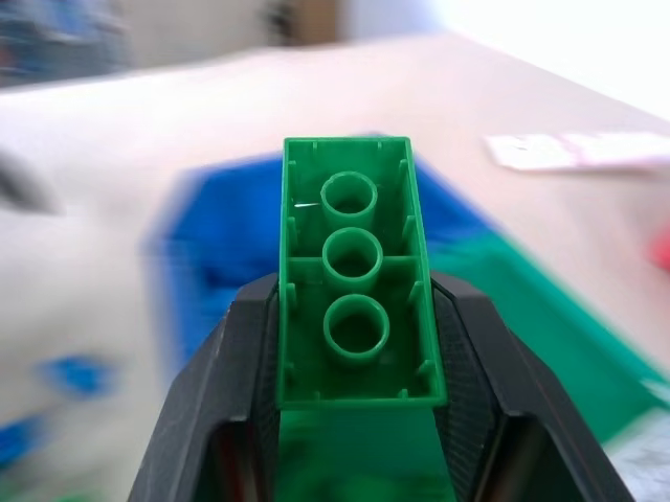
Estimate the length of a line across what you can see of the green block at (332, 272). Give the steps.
True size: about 2.8 cm
Edge pixels: (279, 273), (428, 271)
Size in the image = sqrt((428 - 279)^2 + (273 - 271)^2) = 149 px
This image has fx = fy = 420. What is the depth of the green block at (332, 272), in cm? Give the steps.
Distance from the camera = focal length * true size / size in the image = 420 * 2.8 / 149 = 7.9 cm
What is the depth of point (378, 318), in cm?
7.9
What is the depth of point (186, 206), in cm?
24.7
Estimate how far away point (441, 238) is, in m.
0.212
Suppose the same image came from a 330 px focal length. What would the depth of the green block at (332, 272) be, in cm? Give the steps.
Distance from the camera = focal length * true size / size in the image = 330 * 2.8 / 149 = 6.2 cm
